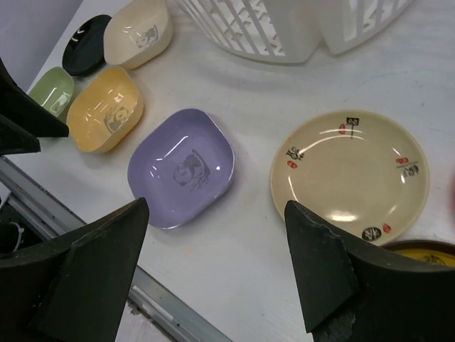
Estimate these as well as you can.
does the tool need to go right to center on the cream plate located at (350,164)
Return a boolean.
true
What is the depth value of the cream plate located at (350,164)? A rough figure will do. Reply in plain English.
The cream plate located at (350,164) is at a depth of 30 cm.
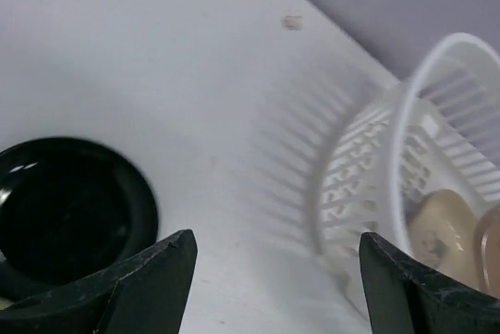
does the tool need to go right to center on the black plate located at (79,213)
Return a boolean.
false
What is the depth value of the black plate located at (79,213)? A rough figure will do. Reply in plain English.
The black plate located at (79,213) is at a depth of 32 cm.
